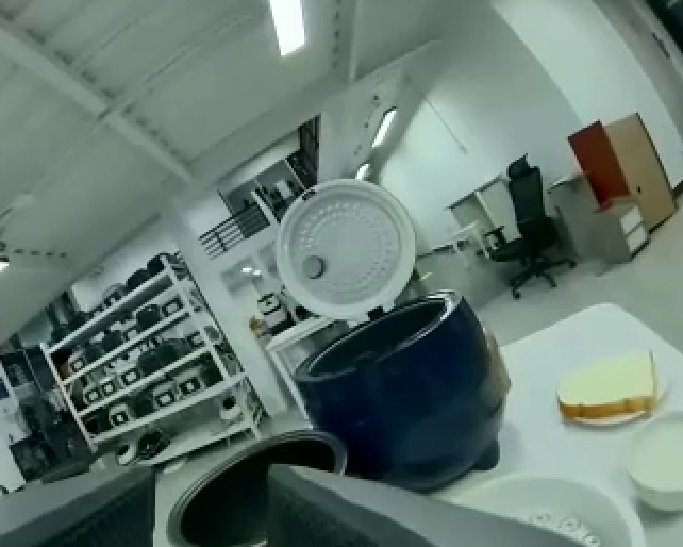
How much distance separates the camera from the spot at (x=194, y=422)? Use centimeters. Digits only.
307.7

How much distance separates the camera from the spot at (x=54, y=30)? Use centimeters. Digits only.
102.8

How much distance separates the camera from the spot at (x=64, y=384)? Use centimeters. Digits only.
253.4

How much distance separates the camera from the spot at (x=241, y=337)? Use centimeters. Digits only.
316.9

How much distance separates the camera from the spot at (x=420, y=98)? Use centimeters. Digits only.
427.5

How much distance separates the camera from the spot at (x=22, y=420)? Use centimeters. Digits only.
235.6

